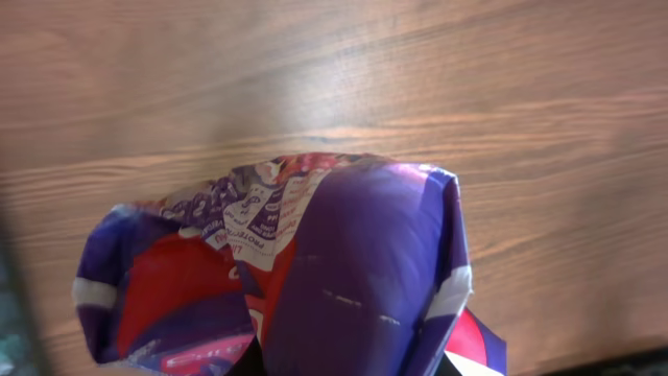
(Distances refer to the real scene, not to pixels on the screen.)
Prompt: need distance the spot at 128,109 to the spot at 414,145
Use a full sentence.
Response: A string stretched from the spot at 128,109 to the spot at 414,145 would measure 30.5cm.

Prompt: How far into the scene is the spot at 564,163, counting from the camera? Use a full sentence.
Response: From the lens, the spot at 564,163 is about 42.2cm away.

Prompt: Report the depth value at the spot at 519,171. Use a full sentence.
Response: Measured from the camera, the spot at 519,171 is 41.4cm away.

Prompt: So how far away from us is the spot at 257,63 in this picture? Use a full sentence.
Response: The camera is separated from the spot at 257,63 by 35.0cm.

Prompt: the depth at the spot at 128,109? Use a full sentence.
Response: The range from the camera to the spot at 128,109 is 33.8cm.

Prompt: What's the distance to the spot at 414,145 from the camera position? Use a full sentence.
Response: The camera is separated from the spot at 414,145 by 39.0cm.

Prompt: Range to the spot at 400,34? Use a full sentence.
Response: The camera's distance to the spot at 400,34 comes out to 36.8cm.

